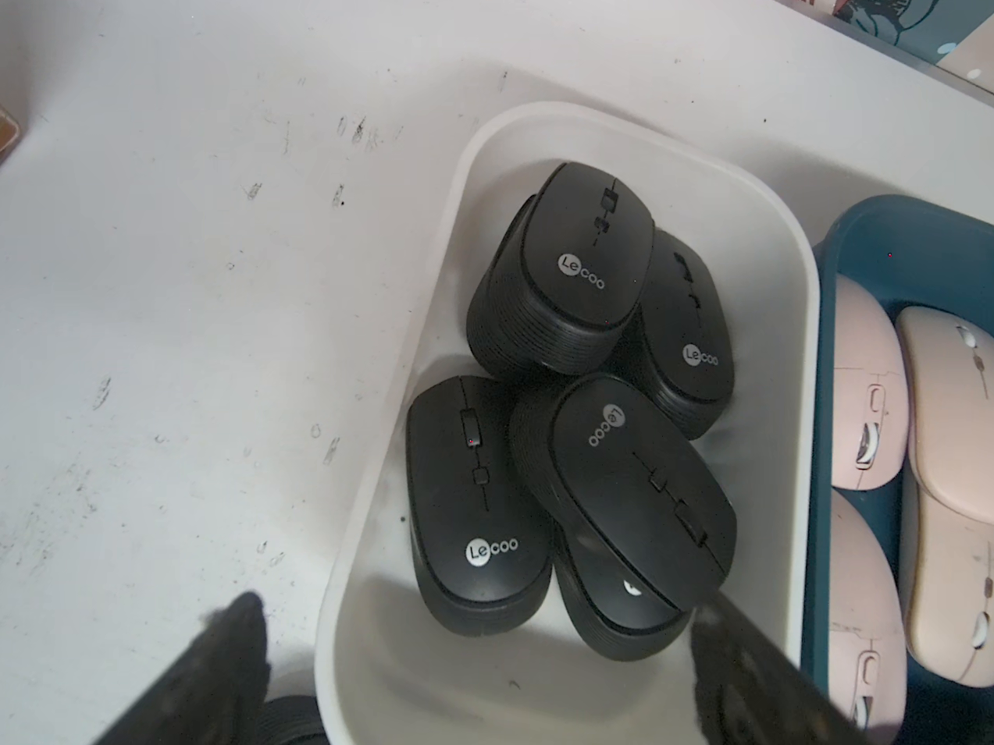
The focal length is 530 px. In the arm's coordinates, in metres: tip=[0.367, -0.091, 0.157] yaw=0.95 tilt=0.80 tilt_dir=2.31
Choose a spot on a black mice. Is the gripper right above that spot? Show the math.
Black mice: at (482, 531)
Going straight down, the gripper lands at: (410, 550)
Gap right in the picture ≈ 0.027 m
Gap up in the picture ≈ 0.007 m
Picture right, in the arm's axes = (cos(yaw), sin(yaw)) = (cos(0.95), sin(0.95)) = (0.582, 0.813)
Picture up, in the arm's axes = (-sin(yaw), cos(yaw)) = (-0.813, 0.582)
Move = gap right × picture right + gap up × picture up = 0.027 × (0.582, 0.813) + 0.007 × (-0.813, 0.582) = (0.010, 0.026) m
Target = tip + move = (0.367, -0.091) + (0.010, 0.026) = (0.377, -0.065) m
Distance to move = √(0.010² + 0.026²) = 0.028 m
Lined up (within 0.02 m)? 0.028 ≥ 0.02, so no
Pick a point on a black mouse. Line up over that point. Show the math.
Black mouse: at (560, 284)
Going straight down, the gripper lands at: (410, 550)
Gap right in the picture ≈ 0.051 m
Gap up in the picture ≈ 0.093 m
Picture right, in the arm's axes = (cos(yaw), sin(yaw)) = (cos(0.95), sin(0.95)) = (0.582, 0.813)
Picture up, in the arm's axes = (-sin(yaw), cos(yaw)) = (-0.813, 0.582)
Move = gap right × picture right + gap up × picture up = 0.051 × (0.582, 0.813) + 0.093 × (-0.813, 0.582) = (-0.046, 0.096) m
Target = tip + move = (0.367, -0.091) + (-0.046, 0.096) = (0.321, 0.005) m
Distance to move = √((-0.046)² + 0.096²) = 0.106 m
Lined up already (within 0.02 m)? 0.106 ≥ 0.02, so no
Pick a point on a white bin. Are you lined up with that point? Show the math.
White bin: at (513, 713)
Going straight down, the gripper lands at: (410, 550)
Gap right in the picture ≈ 0.046 m
Gap up in the picture ≈ -0.061 m
Picture right, in the arm's axes = (cos(yaw), sin(yaw)) = (cos(0.95), sin(0.95)) = (0.582, 0.813)
Picture up, in the arm's axes = (-sin(yaw), cos(yaw)) = (-0.813, 0.582)
Move = gap right × picture right + gap up × picture up = 0.046 × (0.582, 0.813) + (-0.061) × (-0.813, 0.582) = (0.076, 0.002) m
Target = tip + move = (0.367, -0.091) + (0.076, 0.002) = (0.443, -0.089) m
Distance to move = √(0.076² + 0.002²) = 0.076 m
Lined up (within 0.02 m)? 0.076 ≥ 0.02, so no
